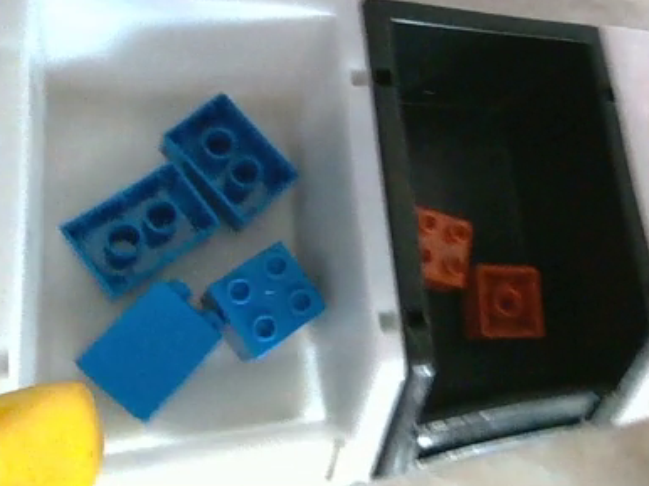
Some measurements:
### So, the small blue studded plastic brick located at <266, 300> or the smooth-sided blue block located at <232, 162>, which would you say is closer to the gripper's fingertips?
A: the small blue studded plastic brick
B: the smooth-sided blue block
A

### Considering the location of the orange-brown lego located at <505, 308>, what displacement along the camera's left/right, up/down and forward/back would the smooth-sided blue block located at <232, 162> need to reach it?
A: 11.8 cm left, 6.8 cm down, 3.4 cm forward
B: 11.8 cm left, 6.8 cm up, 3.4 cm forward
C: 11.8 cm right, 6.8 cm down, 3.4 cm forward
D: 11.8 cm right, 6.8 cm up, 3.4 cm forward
C

